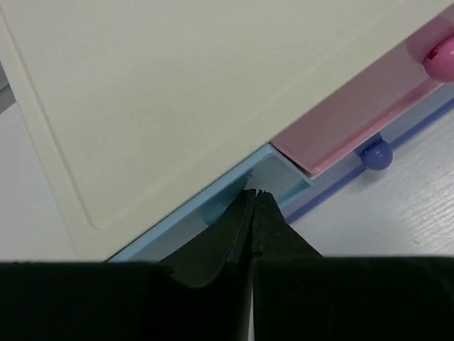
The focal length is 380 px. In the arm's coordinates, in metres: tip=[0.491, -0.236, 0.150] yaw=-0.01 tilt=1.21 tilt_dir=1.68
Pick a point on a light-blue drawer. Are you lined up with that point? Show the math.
Light-blue drawer: at (205, 211)
Going straight down, the gripper lands at: (254, 200)
Offset right in the picture ~ -0.013 m
Offset up in the picture ~ -0.006 m
Picture right, in the arm's axes = (cos(yaw), sin(yaw)) = (cos(-0.01), sin(-0.01)) = (1.000, -0.010)
Picture up, in the arm's axes = (-sin(yaw), cos(yaw)) = (0.010, 1.000)
Move = offset right * picture right + offset up * picture up = -0.013 * (1.000, -0.010) + (-0.006) * (0.010, 1.000) = (-0.013, -0.006) m
Target = tip + move = (0.491, -0.236) + (-0.013, -0.006) = (0.478, -0.242) m
Length of the move = sqrt((-0.013)**2 + (-0.006)**2) = 0.014 m
Lined up (within 0.02 m)? 0.014 < 0.02, so yes
